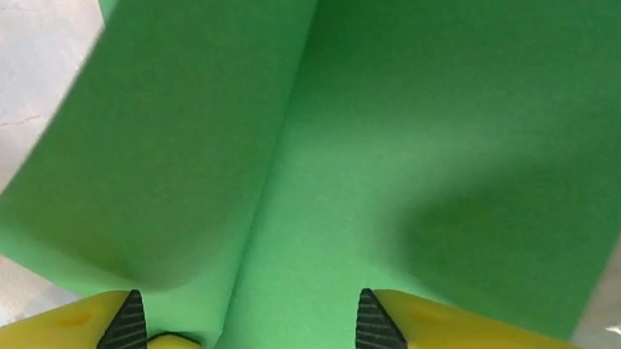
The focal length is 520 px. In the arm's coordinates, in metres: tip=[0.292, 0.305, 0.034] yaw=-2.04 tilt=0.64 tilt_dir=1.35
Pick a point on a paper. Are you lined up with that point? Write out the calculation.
Paper: pixel (477, 124)
Going straight down, the gripper lands at: (315, 236)
Gap right in the image ≈ 0.024 m
Gap up in the image ≈ 0.039 m
Image right, in the arm's axes = (cos(yaw), sin(yaw)) = (cos(-2.04), sin(-2.04)) = (-0.452, -0.892)
Image up, in the arm's axes = (-sin(yaw), cos(yaw)) = (0.892, -0.452)
Move = gap right * image right + gap up * image up = 0.024 * (-0.452, -0.892) + 0.039 * (0.892, -0.452) = (0.024, -0.039) m
New position = tip + move = (0.292, 0.305) + (0.024, -0.039) = (0.316, 0.266) m
Length of the move = sqrt(0.024^2 + (-0.039)^2) = 0.046 m
Lined up (within 0.02 m)? 0.046 >= 0.02, so no
